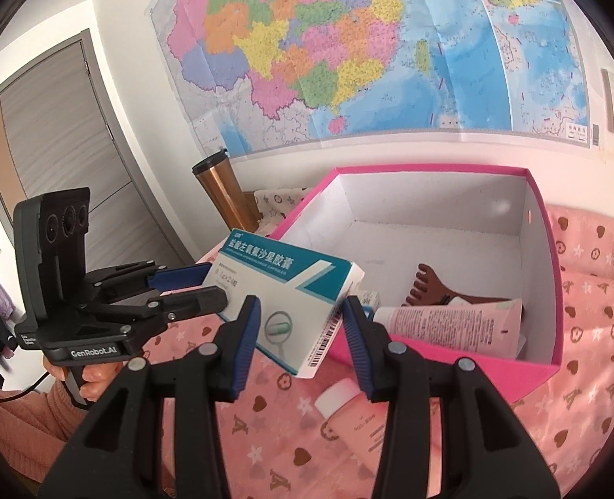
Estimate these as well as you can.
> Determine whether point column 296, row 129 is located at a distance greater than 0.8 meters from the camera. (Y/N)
N.
